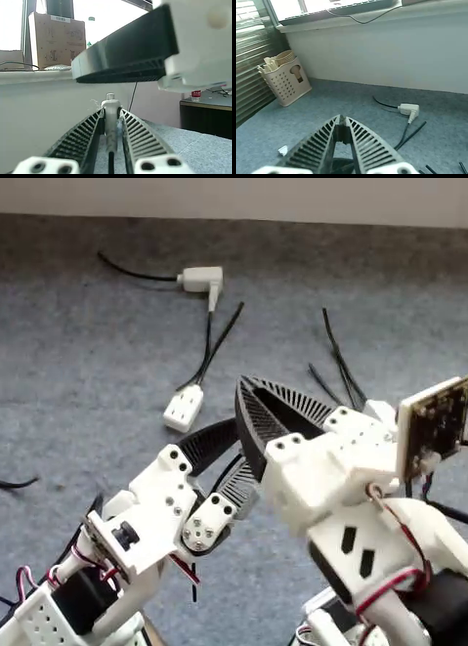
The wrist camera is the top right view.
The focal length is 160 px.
I'd like to know the width of the beige basket at 285,77. (Unit: inches) 5.8
What depth does the camera see the beige basket at 285,77 at? (Unit: inches) 24.8
